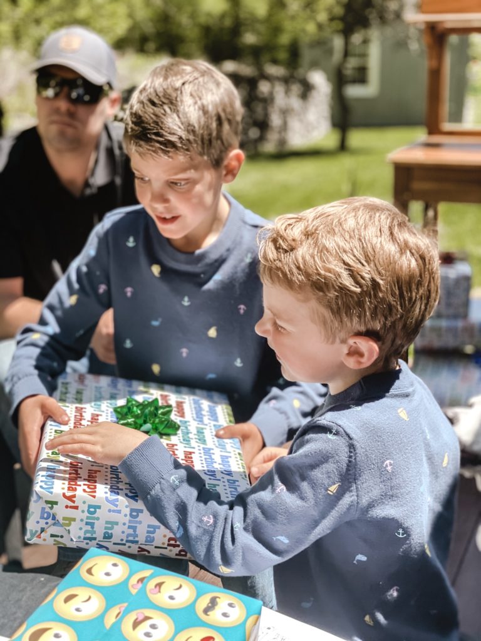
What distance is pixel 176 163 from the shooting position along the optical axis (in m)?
1.51

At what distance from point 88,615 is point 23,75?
9.08m

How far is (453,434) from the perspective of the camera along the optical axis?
134cm

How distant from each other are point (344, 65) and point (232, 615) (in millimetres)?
9810

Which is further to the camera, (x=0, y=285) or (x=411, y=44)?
(x=411, y=44)

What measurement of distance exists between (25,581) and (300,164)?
8.37 metres

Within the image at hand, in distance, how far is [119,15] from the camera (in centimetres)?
973

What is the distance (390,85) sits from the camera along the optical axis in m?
10.3

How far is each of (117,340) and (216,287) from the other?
0.30 meters

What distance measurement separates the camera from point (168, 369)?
1733mm

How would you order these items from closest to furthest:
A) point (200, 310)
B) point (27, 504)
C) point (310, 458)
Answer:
point (310, 458) → point (200, 310) → point (27, 504)

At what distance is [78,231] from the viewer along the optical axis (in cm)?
261

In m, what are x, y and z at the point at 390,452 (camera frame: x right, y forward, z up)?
(0.23, 1.11, -0.20)

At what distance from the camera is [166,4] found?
10070 mm

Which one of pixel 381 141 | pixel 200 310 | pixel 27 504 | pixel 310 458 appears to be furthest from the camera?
pixel 381 141

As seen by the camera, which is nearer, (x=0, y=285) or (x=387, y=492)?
(x=387, y=492)

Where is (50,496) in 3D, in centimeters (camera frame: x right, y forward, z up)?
(-30, 113, -28)

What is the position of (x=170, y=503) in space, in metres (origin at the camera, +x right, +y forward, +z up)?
(-0.11, 1.12, -0.28)

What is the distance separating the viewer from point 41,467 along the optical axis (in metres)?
1.20

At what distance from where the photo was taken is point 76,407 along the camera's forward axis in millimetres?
1451

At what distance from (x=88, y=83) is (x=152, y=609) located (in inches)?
83.9

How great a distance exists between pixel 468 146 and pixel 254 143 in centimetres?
676

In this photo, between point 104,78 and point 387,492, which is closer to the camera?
point 387,492
